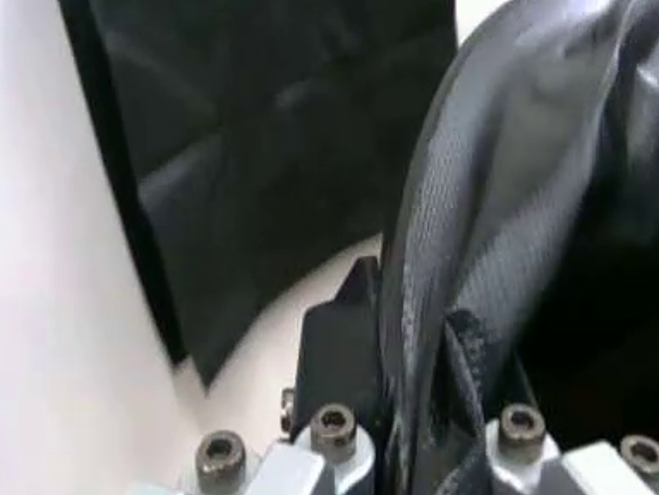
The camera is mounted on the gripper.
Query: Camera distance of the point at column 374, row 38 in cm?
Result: The range from the camera to the point at column 374, row 38 is 43.8 centimeters.
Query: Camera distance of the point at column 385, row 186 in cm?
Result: The range from the camera to the point at column 385, row 186 is 46.8 centimeters.
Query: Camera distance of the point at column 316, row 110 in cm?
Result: The range from the camera to the point at column 316, row 110 is 41.8 centimeters.
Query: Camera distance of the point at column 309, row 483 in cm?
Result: The range from the camera to the point at column 309, row 483 is 7.7 centimeters.
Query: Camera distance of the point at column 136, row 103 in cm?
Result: The range from the camera to the point at column 136, row 103 is 33.0 centimeters.
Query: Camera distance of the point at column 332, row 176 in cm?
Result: The range from the camera to the point at column 332, row 176 is 43.6 centimeters.
